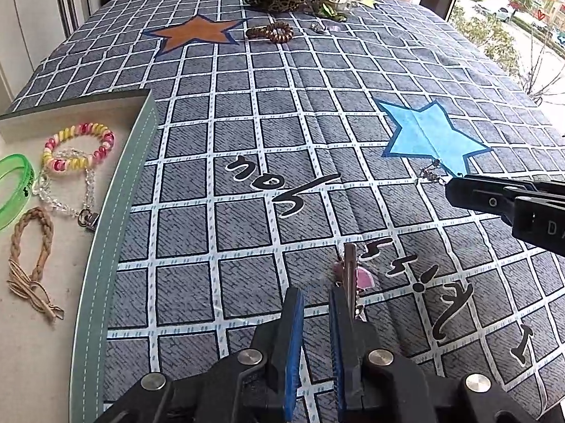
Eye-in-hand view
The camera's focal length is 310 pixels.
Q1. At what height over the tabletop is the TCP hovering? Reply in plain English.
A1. The drop is 4.2 cm.

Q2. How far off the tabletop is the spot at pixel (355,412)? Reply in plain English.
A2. Its height is 9.0 cm.

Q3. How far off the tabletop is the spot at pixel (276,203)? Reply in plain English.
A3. It's 0.0 cm up.

